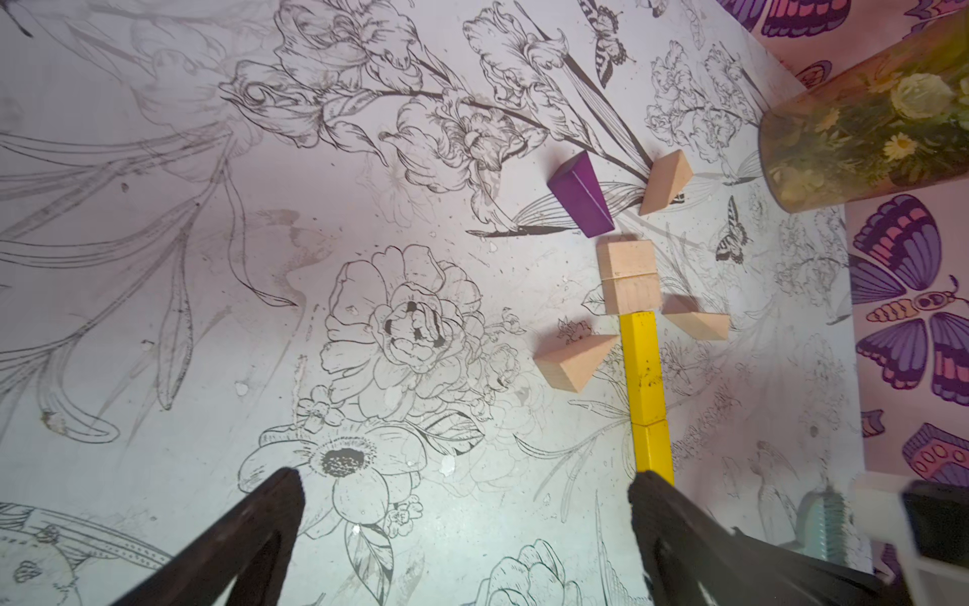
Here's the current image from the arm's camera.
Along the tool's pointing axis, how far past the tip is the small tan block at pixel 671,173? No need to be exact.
Around 28cm forward.
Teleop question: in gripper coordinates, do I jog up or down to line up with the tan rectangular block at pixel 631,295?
You'd move down.
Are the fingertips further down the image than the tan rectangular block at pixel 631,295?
Yes.
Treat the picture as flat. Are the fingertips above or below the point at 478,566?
The fingertips appear above the point at 478,566 in the picture.
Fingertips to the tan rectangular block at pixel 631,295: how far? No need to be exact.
25cm in a straight line.
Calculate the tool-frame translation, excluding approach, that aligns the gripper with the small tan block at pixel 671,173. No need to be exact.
Move 19cm right and 4cm up.
